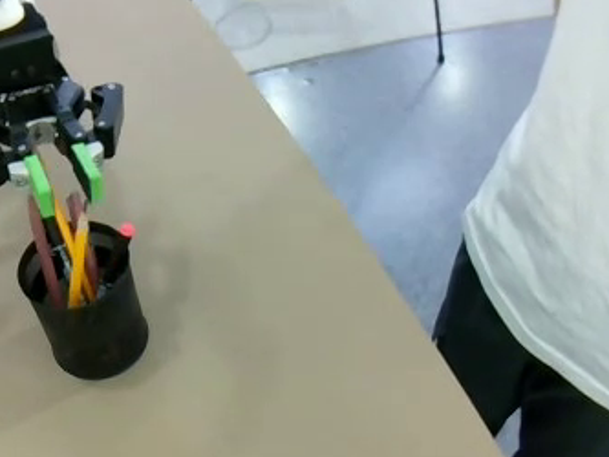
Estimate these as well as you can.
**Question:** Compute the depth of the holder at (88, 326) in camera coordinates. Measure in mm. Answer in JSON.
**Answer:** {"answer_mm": 446}

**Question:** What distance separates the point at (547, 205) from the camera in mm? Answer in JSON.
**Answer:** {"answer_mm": 587}

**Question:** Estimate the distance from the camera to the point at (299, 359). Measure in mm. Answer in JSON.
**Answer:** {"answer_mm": 521}

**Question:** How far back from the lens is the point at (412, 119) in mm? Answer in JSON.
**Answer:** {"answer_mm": 2274}

